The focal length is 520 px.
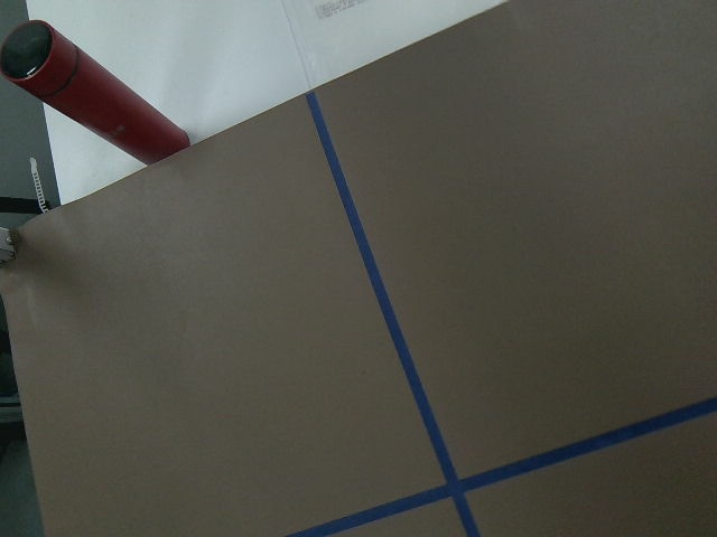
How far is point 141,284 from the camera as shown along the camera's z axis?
1.490 feet

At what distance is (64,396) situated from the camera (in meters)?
0.452

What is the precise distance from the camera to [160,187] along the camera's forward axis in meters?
0.469

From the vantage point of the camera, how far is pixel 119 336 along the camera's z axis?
0.450 meters

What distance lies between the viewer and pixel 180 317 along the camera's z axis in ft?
1.437

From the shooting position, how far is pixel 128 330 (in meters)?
0.449
